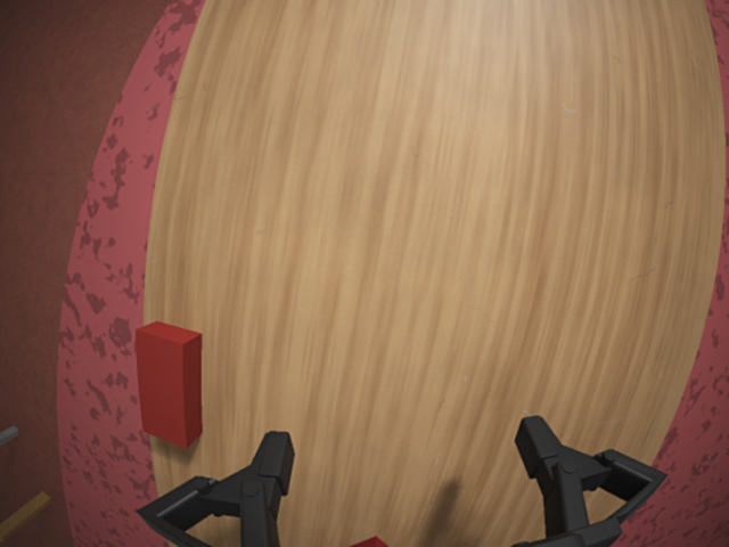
Operator: What distance is the block at 170,382 from the camera at? Answer in cm. Digits only.
Robot: 13.1
Operator: Which of point 5,365 and point 465,524 is at the greater distance from the camera?
Robot: point 5,365
Operator: How far does the block at 170,382 sit from point 465,524? Answer in cm. Digits only.
Robot: 15.9
Operator: please estimate depth for point 302,1
Answer in cm. Digits only.
Robot: 12.3
Operator: How far does point 562,347 sit from point 526,524? Answer in cm. Digits only.
Robot: 10.5
Operator: Need depth of point 562,347 from the camera. Answer in cm. Digits only.
Robot: 13.2
Operator: Tell me the distance from the viewpoint to point 256,0. Answer in cm. Digits only.
Robot: 12.5
